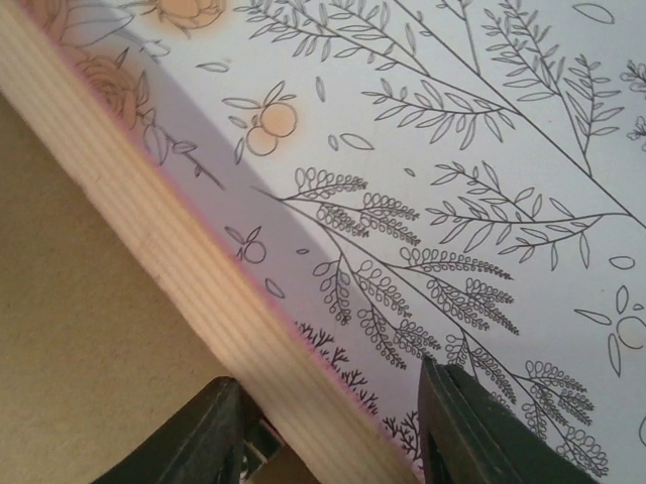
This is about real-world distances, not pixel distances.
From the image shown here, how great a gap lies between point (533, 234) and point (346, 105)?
60mm

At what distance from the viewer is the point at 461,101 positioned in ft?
0.39

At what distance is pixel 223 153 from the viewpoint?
117mm

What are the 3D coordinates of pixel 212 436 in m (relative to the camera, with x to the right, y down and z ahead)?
(-0.019, 0.034, 0.075)

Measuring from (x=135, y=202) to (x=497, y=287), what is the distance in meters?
0.09

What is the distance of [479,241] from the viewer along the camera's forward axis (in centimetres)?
11.2

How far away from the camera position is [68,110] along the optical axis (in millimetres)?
97

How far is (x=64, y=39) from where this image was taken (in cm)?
12.2

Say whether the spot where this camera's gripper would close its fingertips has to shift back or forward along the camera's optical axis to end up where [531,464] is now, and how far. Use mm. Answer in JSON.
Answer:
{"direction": "back", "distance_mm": 42}

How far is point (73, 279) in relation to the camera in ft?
0.34

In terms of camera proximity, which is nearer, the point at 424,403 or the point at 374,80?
the point at 424,403

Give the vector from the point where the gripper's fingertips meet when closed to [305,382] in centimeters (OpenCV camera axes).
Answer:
(-0.5, -0.5, -0.5)

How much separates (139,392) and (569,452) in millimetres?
104

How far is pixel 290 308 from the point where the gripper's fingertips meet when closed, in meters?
0.03

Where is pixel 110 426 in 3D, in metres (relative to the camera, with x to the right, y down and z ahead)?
(-0.049, 0.043, 0.099)

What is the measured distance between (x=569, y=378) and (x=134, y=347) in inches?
4.17

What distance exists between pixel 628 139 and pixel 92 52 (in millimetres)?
149

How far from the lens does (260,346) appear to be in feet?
0.30

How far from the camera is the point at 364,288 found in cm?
11.1

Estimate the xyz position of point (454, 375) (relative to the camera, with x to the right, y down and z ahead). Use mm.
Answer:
(25, 26, 83)

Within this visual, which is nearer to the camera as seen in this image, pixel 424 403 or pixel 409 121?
pixel 424 403

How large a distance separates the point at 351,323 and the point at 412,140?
0.05 m

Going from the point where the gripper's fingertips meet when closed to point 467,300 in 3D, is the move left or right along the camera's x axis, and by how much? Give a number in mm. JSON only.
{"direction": "right", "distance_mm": 35}

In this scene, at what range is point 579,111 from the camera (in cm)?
11.6
